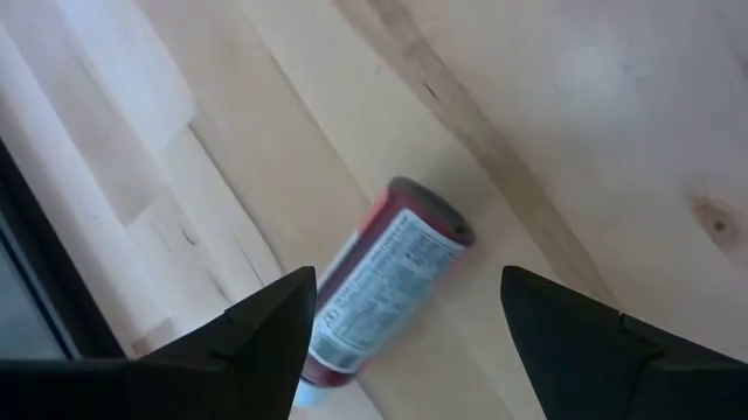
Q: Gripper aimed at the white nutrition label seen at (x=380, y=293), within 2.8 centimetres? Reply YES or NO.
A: YES.
